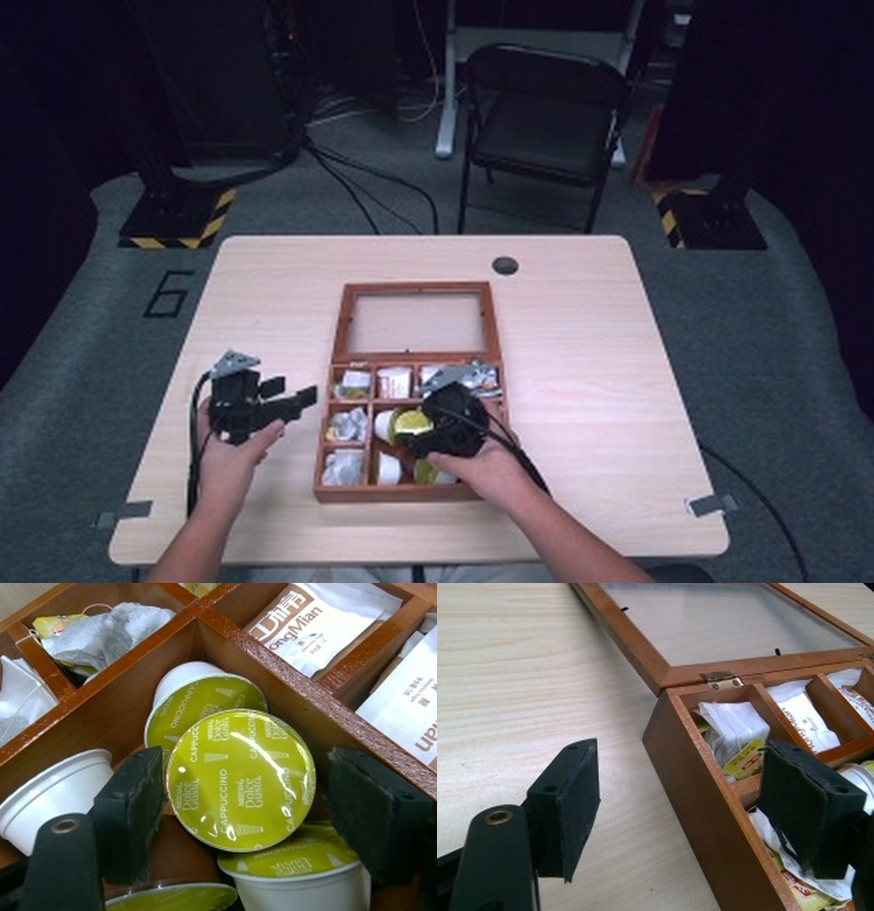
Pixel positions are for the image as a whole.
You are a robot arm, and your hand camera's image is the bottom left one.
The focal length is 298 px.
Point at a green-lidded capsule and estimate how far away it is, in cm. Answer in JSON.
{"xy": [240, 779], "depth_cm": 10.2}
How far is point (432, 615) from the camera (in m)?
0.109
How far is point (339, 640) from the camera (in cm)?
12.4
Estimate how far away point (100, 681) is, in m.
0.116
